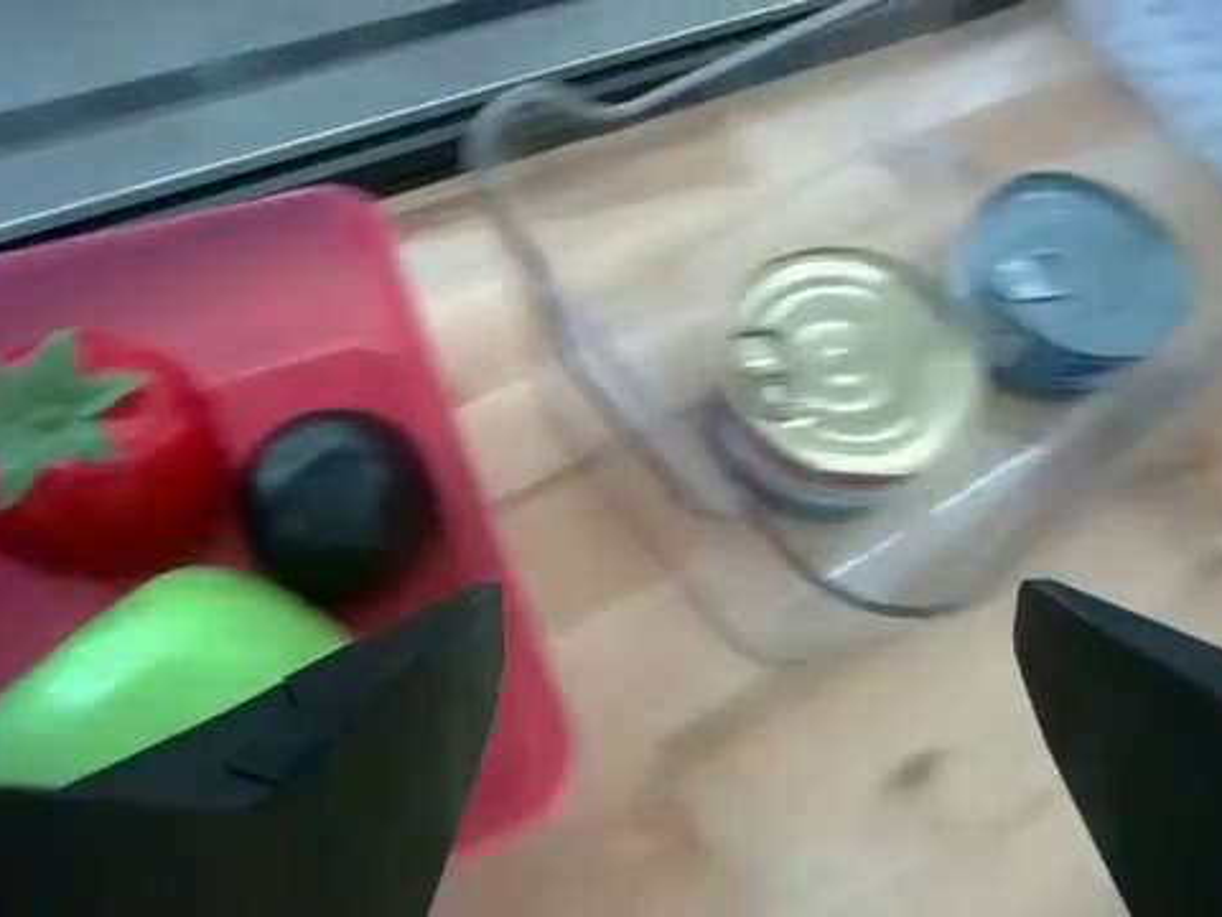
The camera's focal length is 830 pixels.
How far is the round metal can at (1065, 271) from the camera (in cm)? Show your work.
True span ≈ 8.5 cm
Edge pixels: (1016, 178), (1117, 369)
Apparent span = √((1117 − 1016)² + (369 − 178)²) = 216 px
Distance = focal length × true span / apparent span = 830 × 8.5 / 216 = 32.7 cm
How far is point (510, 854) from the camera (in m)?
0.233
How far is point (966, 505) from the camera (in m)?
0.299
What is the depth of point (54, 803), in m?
0.040
